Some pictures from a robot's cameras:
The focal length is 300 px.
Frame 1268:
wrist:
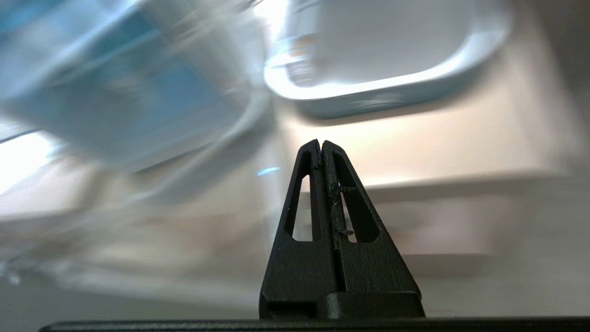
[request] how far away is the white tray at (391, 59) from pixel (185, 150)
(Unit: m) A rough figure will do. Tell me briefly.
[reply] Straight-line distance, pixel (185, 150) to the white tray at (391, 59): 0.43 meters.
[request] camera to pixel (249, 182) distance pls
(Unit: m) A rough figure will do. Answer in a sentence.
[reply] The distance from the camera to pixel (249, 182) is 0.52 meters.
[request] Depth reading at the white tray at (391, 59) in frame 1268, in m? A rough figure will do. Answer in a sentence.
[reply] Looking through the camera, the white tray at (391, 59) in frame 1268 is about 0.52 meters away.
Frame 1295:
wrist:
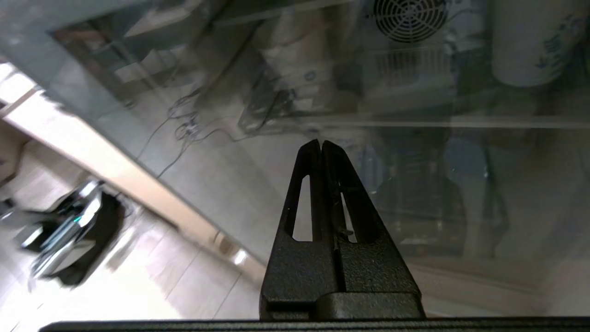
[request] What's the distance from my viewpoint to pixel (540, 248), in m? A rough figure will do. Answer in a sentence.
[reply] In camera coordinates, pixel (540, 248) has a depth of 0.30 meters.
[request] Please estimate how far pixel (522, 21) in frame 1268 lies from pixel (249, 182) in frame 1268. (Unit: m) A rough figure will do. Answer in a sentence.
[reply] The Euclidean distance from pixel (522, 21) in frame 1268 to pixel (249, 182) in frame 1268 measures 0.48 meters.
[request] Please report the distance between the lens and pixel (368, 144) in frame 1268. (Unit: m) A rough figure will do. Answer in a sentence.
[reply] The camera's distance to pixel (368, 144) in frame 1268 comes out to 0.46 meters.
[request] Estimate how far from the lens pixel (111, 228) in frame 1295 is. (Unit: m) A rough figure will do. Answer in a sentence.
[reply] Pixel (111, 228) in frame 1295 is at a depth of 1.65 meters.
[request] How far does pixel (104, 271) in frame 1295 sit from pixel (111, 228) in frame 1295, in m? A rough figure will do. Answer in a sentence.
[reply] The straight-line distance between pixel (111, 228) in frame 1295 and pixel (104, 271) in frame 1295 is 0.22 meters.
